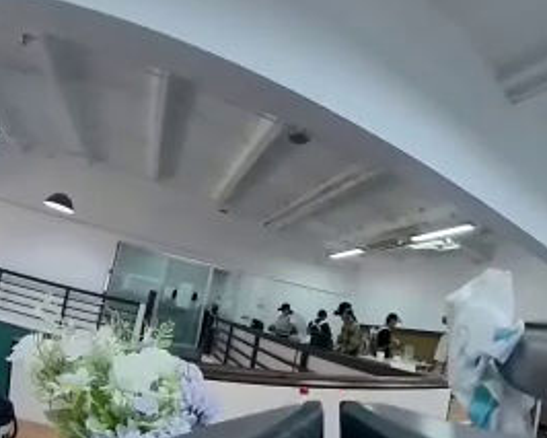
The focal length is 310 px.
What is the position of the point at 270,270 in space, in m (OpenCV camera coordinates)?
(-0.065, 0.903, 5.423)

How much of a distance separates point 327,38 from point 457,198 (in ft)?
4.179

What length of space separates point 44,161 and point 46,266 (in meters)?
1.762

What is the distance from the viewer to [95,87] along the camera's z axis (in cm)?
351.1

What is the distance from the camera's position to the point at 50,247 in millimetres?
4896

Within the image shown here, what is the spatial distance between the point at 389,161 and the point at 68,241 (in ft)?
17.896

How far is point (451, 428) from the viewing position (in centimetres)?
6.6

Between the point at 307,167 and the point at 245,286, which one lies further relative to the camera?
the point at 245,286

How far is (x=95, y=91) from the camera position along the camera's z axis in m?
3.575

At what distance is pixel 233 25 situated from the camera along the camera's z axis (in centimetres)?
127.7

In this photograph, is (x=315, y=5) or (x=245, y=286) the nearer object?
(x=315, y=5)

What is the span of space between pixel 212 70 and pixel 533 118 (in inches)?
121.58

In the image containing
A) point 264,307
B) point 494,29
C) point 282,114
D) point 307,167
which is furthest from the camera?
point 264,307

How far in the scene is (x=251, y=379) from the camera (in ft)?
3.059

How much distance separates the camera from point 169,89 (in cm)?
345.0

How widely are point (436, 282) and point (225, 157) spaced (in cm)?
406.9

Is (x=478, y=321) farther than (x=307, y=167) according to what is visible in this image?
No

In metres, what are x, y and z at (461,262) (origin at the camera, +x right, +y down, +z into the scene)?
(3.273, 0.712, 4.757)

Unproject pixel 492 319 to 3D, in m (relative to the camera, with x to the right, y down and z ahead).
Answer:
(0.094, 0.043, 0.109)

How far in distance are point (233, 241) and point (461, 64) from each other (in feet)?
14.718

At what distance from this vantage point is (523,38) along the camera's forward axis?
188.1 cm

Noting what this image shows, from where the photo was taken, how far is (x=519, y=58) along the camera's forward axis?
2050 mm

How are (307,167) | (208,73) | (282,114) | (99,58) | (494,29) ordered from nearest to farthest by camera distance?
(208,73), (282,114), (494,29), (99,58), (307,167)
